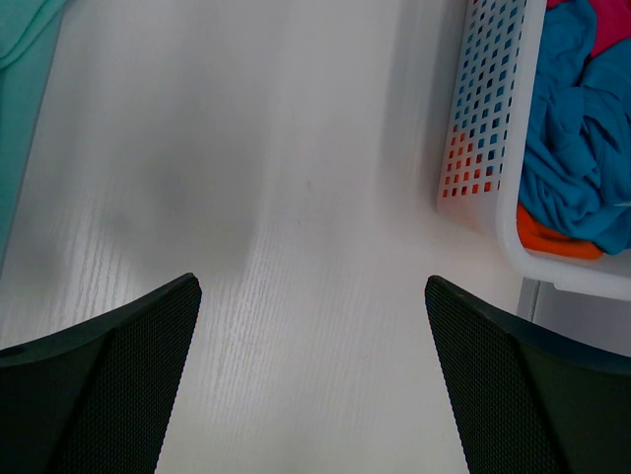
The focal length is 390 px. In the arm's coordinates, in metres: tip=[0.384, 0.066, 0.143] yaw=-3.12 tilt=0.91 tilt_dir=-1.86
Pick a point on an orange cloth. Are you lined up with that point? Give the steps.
Orange cloth: pixel (539, 237)
Where the gripper would land, going straight down: (245, 258)
Gap right in the image ≈ 0.196 m
Gap up in the image ≈ 0.017 m
Image right, in the arm's axes = (cos(yaw), sin(yaw)) = (cos(-3.12), sin(-3.12)) = (-1.000, -0.022)
Image up, in the arm's axes = (-sin(yaw), cos(yaw)) = (0.022, -1.000)
Move = gap right · image right + gap up · image up = 0.196 · (-1.000, -0.022) + 0.017 · (0.022, -1.000) = (-0.196, -0.021) m
Goal = tip + move = (0.384, 0.066) + (-0.196, -0.021) = (0.188, 0.045) m
Distance to move = √((-0.196)² + (-0.021)²) = 0.197 m
Lined up (within 0.02 m)? 0.197 ≥ 0.02, so no
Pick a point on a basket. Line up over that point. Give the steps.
Basket: pixel (478, 188)
Where the gripper would land, going straight down: (245, 258)
Gap right in the image ≈ 0.142 m
Gap up in the image ≈ 0.049 m
Image right, in the arm's axes = (cos(yaw), sin(yaw)) = (cos(-3.12), sin(-3.12)) = (-1.000, -0.022)
Image up, in the arm's axes = (-sin(yaw), cos(yaw)) = (0.022, -1.000)
Move = gap right · image right + gap up · image up = 0.142 · (-1.000, -0.022) + 0.049 · (0.022, -1.000) = (-0.141, -0.052) m
Goal = tip + move = (0.384, 0.066) + (-0.141, -0.052) = (0.243, 0.014) m
Distance to move = √((-0.141)² + (-0.052)²) = 0.150 m
Lined up already (within 0.02 m)? 0.150 ≥ 0.02, so no
